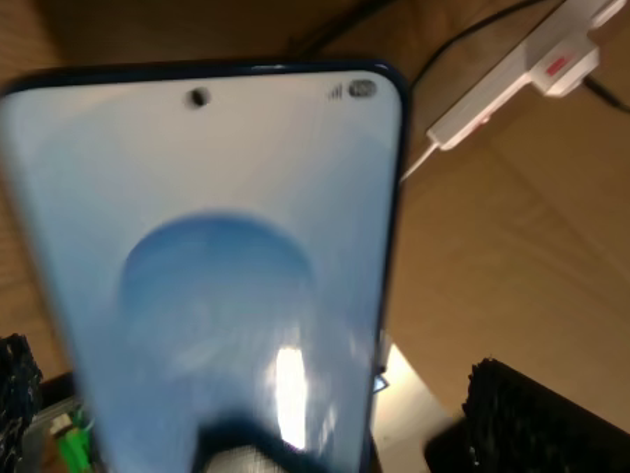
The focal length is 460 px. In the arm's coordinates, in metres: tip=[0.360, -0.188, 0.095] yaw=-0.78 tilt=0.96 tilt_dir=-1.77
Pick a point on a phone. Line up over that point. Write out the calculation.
Phone: at (200, 177)
Spot straight below the gripper: (195, 305)
Error right in the image: about 0.015 m
Error up in the image: about 0.020 m
Image right, in the arm's axes = (cos(yaw), sin(yaw)) = (cos(-0.78), sin(-0.78)) = (0.711, -0.703)
Image up, in the arm's axes = (-sin(yaw), cos(yaw)) = (0.703, 0.711)
Move = error right * image right + error up * image up = 0.015 * (0.711, -0.703) + 0.020 * (0.703, 0.711) = (0.025, 0.004) m
New position = tip + move = (0.360, -0.188) + (0.025, 0.004) = (0.385, -0.184) m
Distance to move = sqrt(0.025^2 + 0.004^2) = 0.025 m
Lined up to begin with (within 0.02 m)? 0.025 >= 0.02, so no
